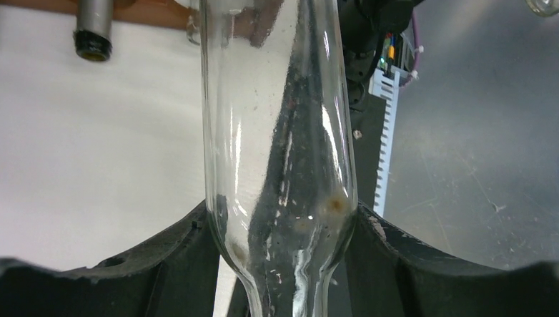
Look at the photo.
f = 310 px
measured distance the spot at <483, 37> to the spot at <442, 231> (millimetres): 338
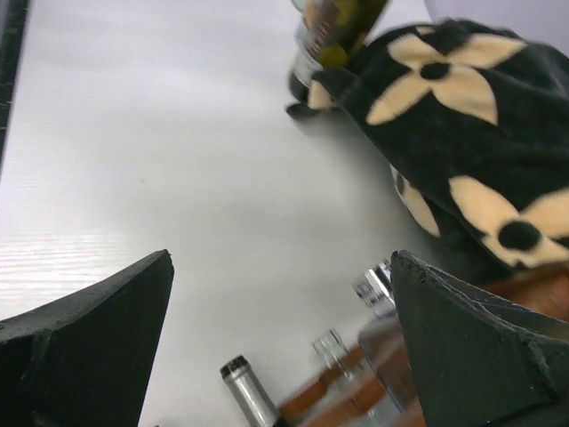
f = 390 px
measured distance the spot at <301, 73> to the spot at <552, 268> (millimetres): 408
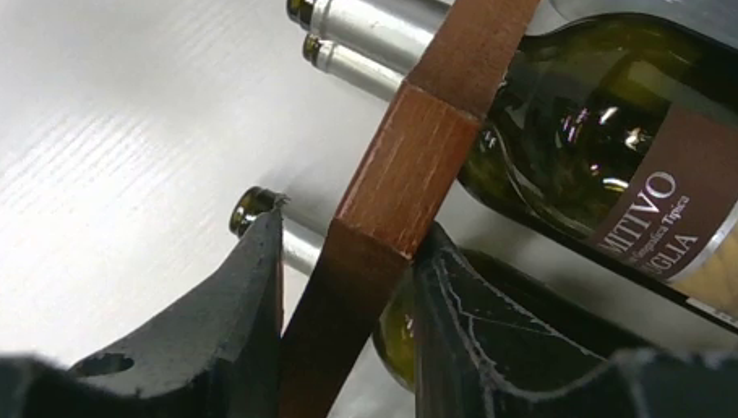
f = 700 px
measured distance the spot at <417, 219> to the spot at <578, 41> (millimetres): 122
